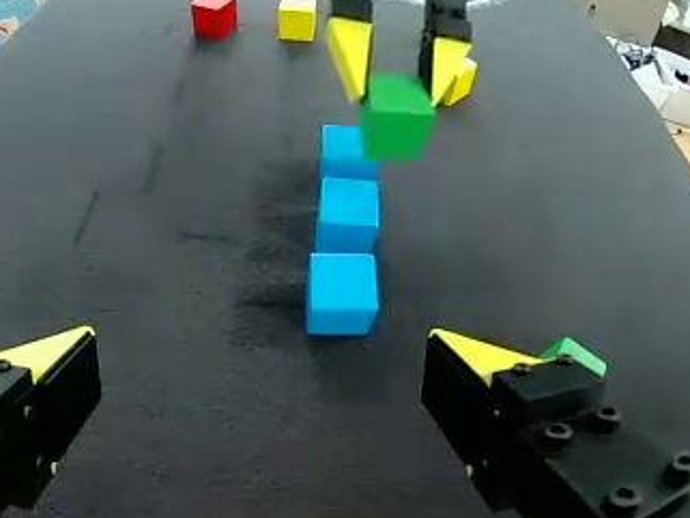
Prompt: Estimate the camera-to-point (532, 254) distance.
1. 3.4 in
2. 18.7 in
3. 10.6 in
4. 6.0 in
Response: 3. 10.6 in

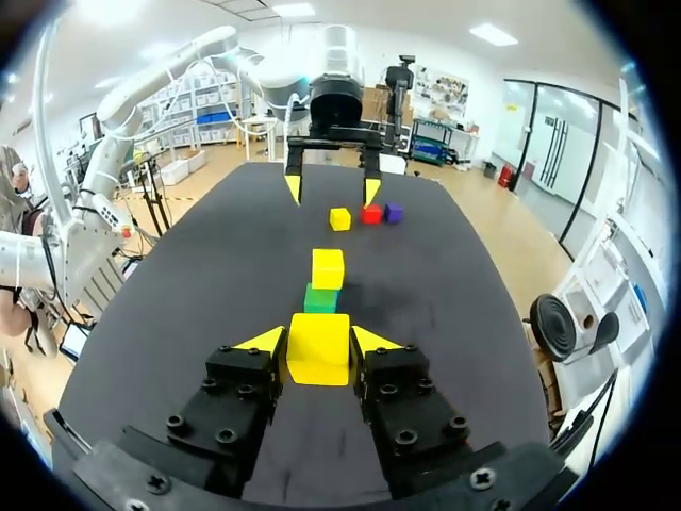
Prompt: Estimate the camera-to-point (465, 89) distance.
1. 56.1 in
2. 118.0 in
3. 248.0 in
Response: 2. 118.0 in

